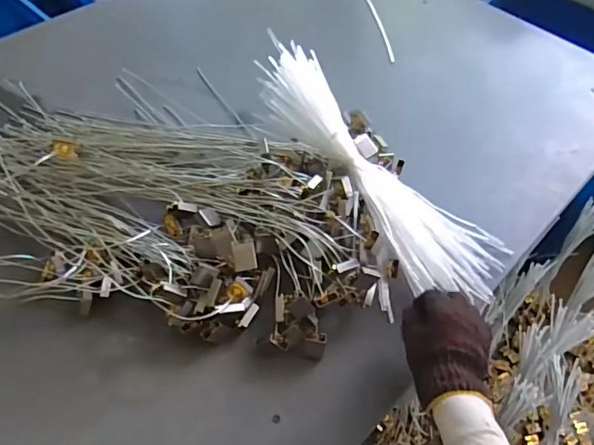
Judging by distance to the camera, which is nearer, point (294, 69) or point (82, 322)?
point (82, 322)

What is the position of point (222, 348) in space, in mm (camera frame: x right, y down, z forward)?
(-90, 158, 624)

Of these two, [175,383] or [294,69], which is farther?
[294,69]

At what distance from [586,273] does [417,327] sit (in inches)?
30.23

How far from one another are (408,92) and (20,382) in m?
0.765

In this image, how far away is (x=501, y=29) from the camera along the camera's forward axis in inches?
42.48

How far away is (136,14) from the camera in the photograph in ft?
4.038

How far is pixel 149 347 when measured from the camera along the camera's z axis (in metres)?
0.634

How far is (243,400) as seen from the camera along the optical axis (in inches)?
23.11

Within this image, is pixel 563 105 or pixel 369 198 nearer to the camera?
pixel 369 198

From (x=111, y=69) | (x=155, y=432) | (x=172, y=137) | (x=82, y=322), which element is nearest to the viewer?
(x=155, y=432)

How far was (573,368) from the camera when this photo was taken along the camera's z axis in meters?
1.376

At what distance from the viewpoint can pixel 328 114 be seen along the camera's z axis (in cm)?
69.0

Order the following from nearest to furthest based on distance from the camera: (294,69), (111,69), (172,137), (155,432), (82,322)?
(155,432)
(82,322)
(294,69)
(172,137)
(111,69)

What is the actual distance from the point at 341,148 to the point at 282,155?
84mm

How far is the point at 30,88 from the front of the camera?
3.228 ft

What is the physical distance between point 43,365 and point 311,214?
1.224 feet

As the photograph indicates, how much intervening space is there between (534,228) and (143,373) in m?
0.600

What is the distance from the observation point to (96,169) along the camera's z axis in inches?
29.67

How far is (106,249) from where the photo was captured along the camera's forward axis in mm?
646

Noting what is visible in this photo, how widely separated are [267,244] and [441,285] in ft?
0.768

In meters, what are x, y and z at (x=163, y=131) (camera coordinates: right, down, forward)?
(-0.216, -0.150, 0.853)

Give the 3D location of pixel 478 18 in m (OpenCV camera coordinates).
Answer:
(0.417, -0.465, 1.117)
